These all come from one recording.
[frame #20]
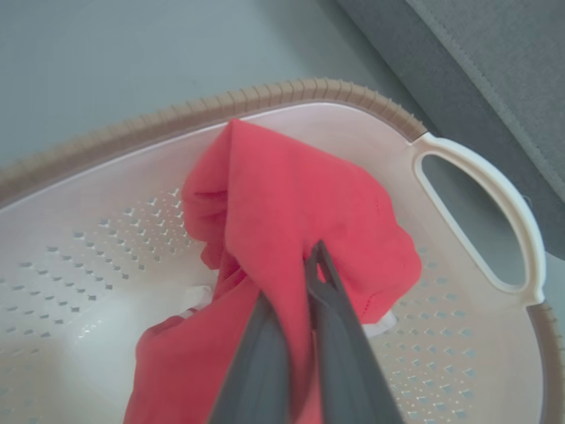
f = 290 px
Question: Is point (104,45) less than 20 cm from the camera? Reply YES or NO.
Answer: NO

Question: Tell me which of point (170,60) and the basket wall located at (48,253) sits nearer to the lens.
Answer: the basket wall located at (48,253)

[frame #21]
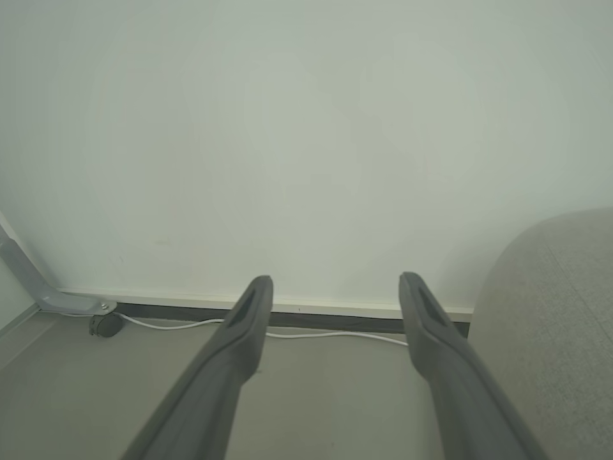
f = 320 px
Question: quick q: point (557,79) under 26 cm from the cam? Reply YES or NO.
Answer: NO

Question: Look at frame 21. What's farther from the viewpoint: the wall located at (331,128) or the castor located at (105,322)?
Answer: the castor

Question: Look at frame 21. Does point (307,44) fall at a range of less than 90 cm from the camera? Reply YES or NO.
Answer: YES

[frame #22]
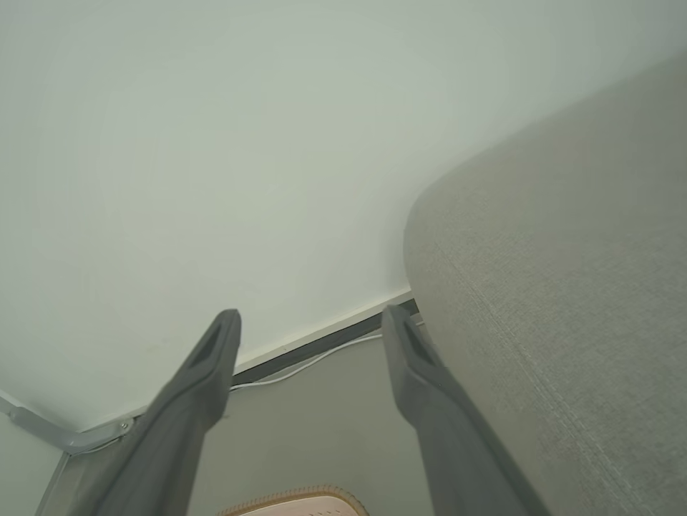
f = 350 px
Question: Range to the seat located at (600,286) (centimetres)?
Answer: around 24.2 cm

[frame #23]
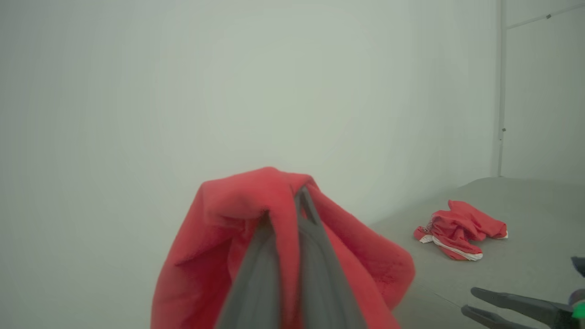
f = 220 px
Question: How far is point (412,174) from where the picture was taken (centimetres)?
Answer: around 104.0 cm

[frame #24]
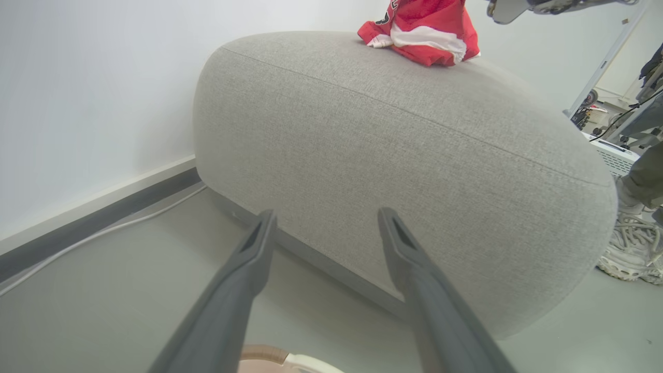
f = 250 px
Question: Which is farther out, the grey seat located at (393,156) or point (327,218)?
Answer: point (327,218)

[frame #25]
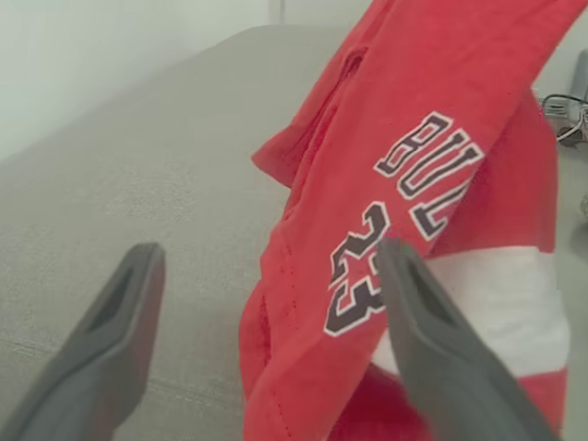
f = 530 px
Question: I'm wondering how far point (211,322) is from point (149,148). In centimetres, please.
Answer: around 27.7 cm

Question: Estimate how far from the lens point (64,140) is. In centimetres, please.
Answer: around 62.2 cm

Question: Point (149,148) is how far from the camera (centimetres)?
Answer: around 57.6 cm

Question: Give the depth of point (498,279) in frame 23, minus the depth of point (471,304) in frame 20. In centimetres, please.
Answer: 24.2 cm

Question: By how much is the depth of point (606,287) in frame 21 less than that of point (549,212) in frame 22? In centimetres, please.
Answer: 11.2 cm

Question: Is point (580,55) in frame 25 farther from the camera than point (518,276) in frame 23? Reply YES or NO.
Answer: YES

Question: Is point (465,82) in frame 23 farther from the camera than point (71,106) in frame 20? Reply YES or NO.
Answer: YES

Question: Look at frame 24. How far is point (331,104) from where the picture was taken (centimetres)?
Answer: around 27.5 cm

